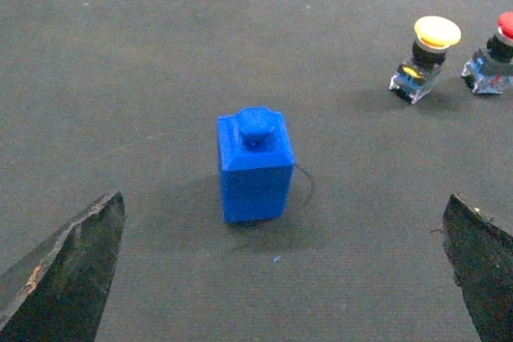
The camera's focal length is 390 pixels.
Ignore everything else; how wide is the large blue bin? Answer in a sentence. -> I'd estimate 1.8 inches.
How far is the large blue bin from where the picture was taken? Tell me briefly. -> Approximately 9.4 inches.
